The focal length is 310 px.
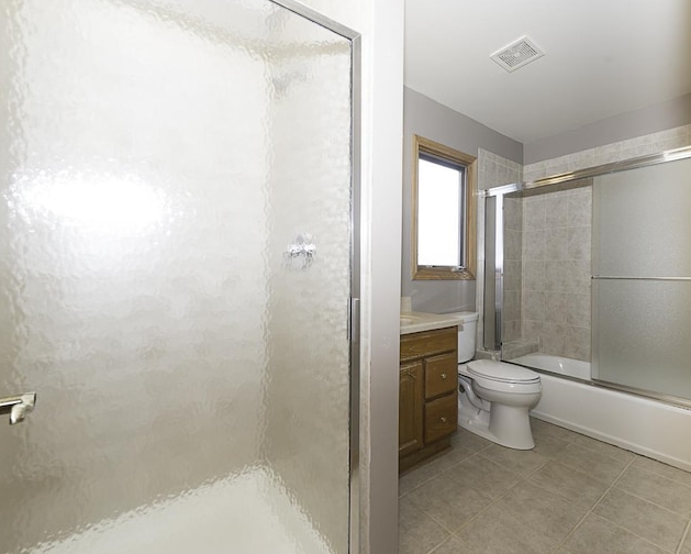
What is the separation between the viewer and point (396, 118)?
1.03 metres

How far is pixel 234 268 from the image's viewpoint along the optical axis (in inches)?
50.3

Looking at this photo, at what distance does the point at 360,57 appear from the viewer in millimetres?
976

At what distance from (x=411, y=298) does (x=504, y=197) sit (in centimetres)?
135

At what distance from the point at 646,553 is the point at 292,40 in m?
2.38

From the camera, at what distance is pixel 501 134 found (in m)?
2.98

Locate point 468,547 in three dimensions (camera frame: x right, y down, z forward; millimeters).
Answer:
(495, 1089, 1260)

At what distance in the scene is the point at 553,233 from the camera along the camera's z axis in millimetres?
2992

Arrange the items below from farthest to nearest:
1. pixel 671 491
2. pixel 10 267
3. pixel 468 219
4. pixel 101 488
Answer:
pixel 468 219 > pixel 671 491 > pixel 101 488 > pixel 10 267

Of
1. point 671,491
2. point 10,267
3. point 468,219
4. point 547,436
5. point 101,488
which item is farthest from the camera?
point 468,219

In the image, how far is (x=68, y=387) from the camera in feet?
3.39

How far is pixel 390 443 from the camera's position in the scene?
105 cm

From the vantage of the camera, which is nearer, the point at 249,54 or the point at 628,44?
the point at 249,54

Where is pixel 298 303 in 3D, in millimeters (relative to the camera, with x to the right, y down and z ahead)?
(-176, 100, 1171)

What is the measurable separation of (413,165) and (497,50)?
31.3 inches

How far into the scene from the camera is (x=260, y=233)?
128cm

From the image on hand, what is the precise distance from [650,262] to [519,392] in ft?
4.34

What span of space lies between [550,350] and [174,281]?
3243mm

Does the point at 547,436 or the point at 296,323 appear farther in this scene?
the point at 547,436

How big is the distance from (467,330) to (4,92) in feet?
8.58

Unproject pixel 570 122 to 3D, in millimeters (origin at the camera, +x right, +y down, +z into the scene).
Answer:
(1962, -1344, 2733)

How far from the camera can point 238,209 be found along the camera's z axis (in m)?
1.29

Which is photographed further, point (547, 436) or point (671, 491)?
point (547, 436)
